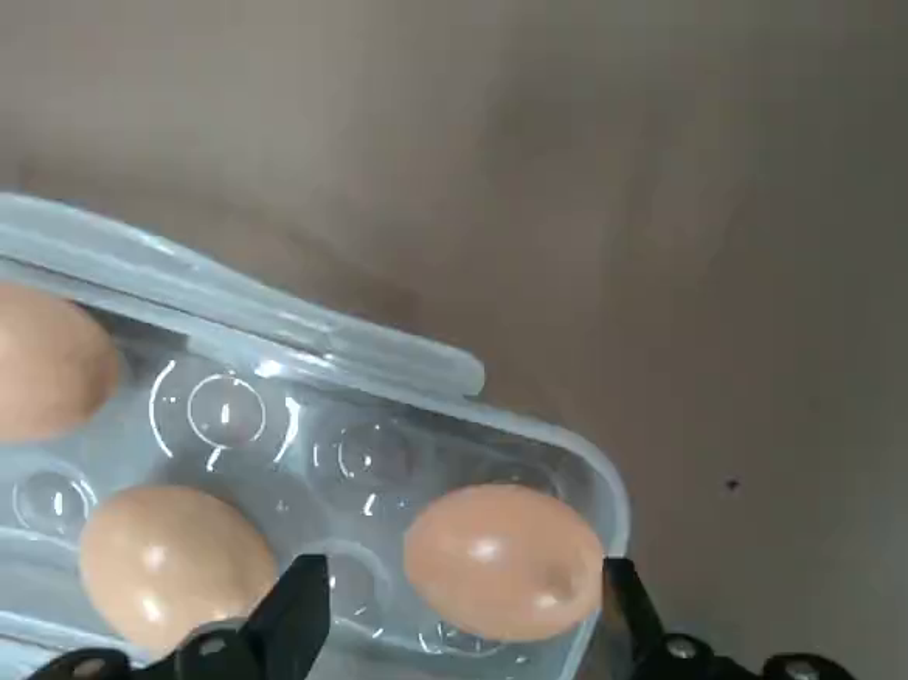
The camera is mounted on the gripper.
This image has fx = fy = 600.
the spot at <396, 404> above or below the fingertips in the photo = above
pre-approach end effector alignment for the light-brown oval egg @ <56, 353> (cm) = left: 10.5 / up: 5.8
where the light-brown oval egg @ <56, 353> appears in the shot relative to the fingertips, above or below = above
